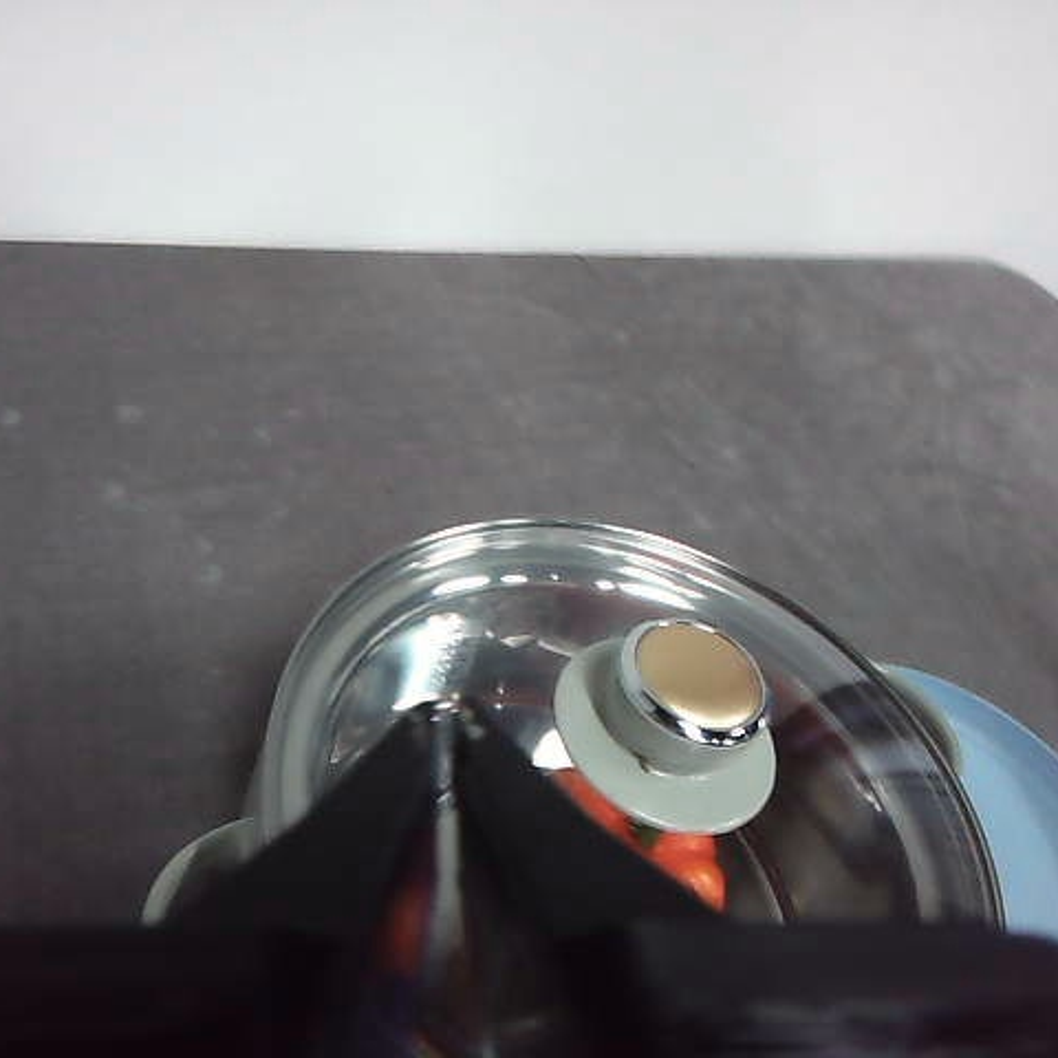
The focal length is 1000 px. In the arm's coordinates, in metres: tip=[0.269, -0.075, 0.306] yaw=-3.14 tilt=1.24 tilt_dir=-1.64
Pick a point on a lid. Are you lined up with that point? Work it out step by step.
Lid: at (609, 662)
Going straight down, the gripper lands: below the picture
Offset right in the picture ≈ 0.072 m
Offset up in the picture ≈ 0.123 m
Picture right, in the arm's axes = (cos(yaw), sin(yaw)) = (cos(-3.14), sin(-3.14)) = (-1.000, -0.002)
Picture up, in the arm's axes = (-sin(yaw), cos(yaw)) = (0.002, -1.000)
Move = offset right × picture right + offset up × picture up = 0.072 × (-1.000, -0.002) + 0.123 × (0.002, -1.000) = (-0.072, -0.123) m
New position = tip + move = (0.269, -0.075) + (-0.072, -0.123) = (0.197, -0.198) m
Distance to move = √((-0.072)² + (-0.123)²) = 0.143 m
Lined up (within 0.02 m)? 0.143 ≥ 0.02, so no
